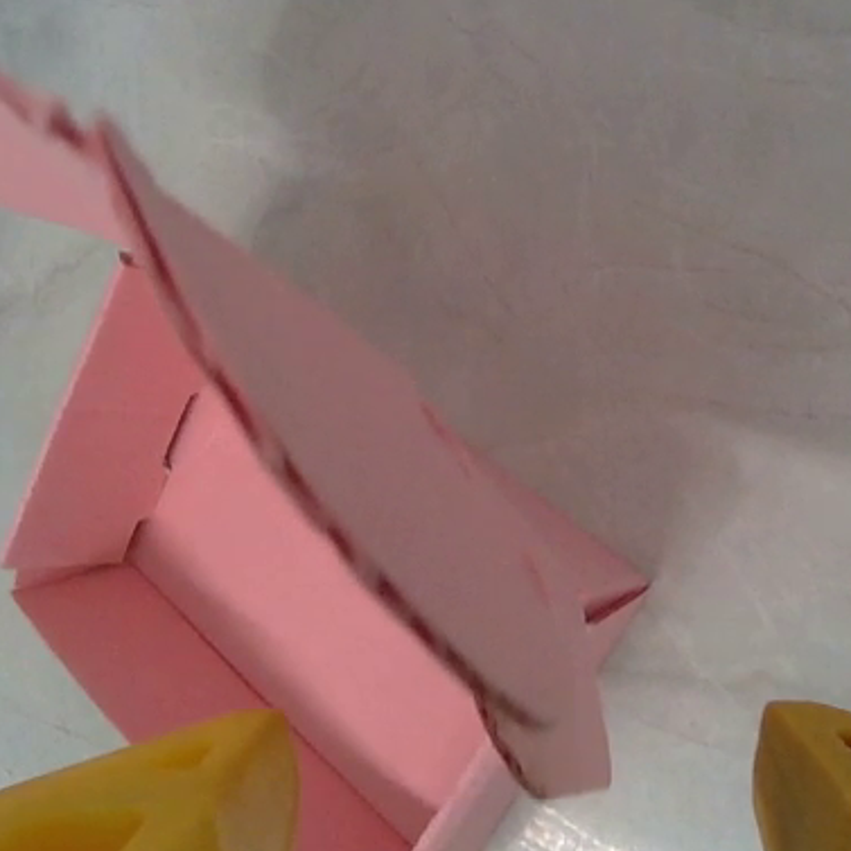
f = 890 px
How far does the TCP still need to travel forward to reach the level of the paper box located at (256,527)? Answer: About 0.153 metres.
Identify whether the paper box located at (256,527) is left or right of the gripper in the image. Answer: Left.
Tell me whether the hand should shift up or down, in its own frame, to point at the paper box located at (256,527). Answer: Down.
